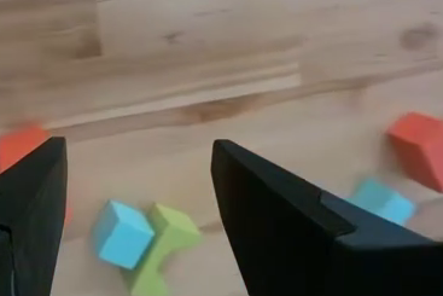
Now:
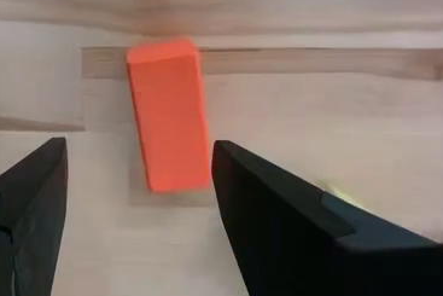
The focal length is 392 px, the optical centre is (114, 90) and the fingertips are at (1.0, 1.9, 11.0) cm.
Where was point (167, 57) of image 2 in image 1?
[24, 139]
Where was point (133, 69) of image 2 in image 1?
[0, 152]
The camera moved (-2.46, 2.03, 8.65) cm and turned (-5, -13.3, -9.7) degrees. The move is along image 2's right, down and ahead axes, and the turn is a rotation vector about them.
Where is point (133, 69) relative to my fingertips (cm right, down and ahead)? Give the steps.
Same point in image 1: (0, 152)
Lens distortion: small
Without the rotation = (0, 152) rotated by (5, 13.3, 9.7) degrees = (89, 104)
Shift in x = 89 - 133 = -44 px
Pixels from centre = 89 - 114 = -25 px
Depth = (focal length * move right - pixels from centre * move ahead) / shift = (392 * (-2.46) - (-25) * 8.65) / (-44) = (-964.32 - (-216.25)) / (-44) = -748.07 / (-44) = 17.0 cm
Right of the camera = (x - centre x) * depth / focal length = (133 - 114) * 17.0 / 392 = 0.8 cm
Down from the camera = (y - centre y) * depth / focal length = (69 - 90) * 17.0 / 392 = -0.9 cm
Offset = (right, down, depth) - fingertips = (0.8, -0.9, 17.0) - (1.0, 1.9, 11.0) = (-0.2, -2.8, 6.0) cm
Would the fingertips close on that exact spot? no
